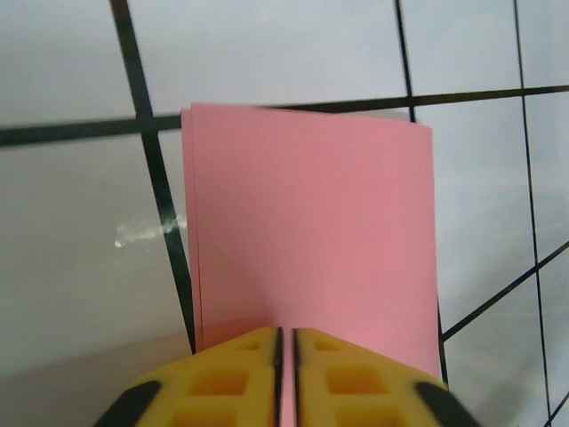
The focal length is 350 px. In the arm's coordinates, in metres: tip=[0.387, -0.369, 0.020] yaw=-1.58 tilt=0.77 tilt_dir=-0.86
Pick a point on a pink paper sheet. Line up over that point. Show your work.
Pink paper sheet: at (311, 206)
Going straight down, the gripper lands at: (269, 334)
Error right in the picture ~ 0.014 m
Error up in the picture ~ 0.037 m
Picture right, in the arm's axes = (cos(yaw), sin(yaw)) = (cos(-1.58), sin(-1.58)) = (-0.009, -1.000)
Picture up, in the arm's axes = (-sin(yaw), cos(yaw)) = (1.000, -0.009)
Move = error right * picture right + error up * picture up = 0.014 * (-0.009, -1.000) + 0.037 * (1.000, -0.009) = (0.037, -0.014) m
Goal = tip + move = (0.387, -0.369) + (0.037, -0.014) = (0.424, -0.383) m
Length of the move = sqrt(0.037**2 + (-0.014)**2) = 0.040 m
Lined up before moving (within 0.02 m)? 0.040 >= 0.02, so no
